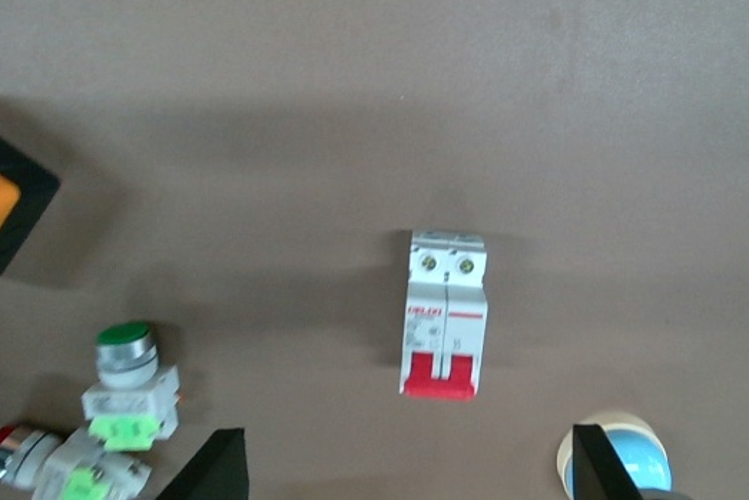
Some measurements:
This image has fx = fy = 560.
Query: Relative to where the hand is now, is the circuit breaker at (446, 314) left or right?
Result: right
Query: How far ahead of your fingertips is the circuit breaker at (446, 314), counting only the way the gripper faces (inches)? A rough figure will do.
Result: 3 inches
